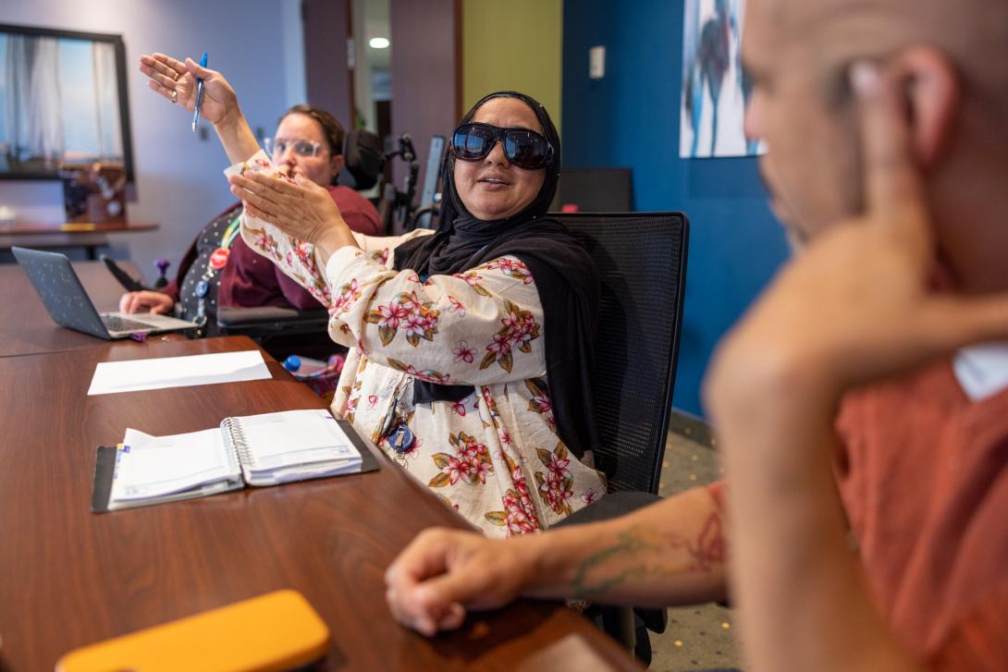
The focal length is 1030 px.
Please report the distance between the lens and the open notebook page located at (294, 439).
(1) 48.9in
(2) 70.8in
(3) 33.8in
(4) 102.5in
(1) 48.9in
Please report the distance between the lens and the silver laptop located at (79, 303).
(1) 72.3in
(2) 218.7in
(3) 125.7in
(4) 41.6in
(1) 72.3in
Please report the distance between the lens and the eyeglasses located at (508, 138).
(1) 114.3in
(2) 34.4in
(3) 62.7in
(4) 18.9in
(3) 62.7in
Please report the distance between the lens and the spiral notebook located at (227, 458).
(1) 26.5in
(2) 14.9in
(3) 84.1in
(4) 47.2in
(4) 47.2in
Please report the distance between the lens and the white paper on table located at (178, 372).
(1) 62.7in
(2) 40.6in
(1) 62.7in
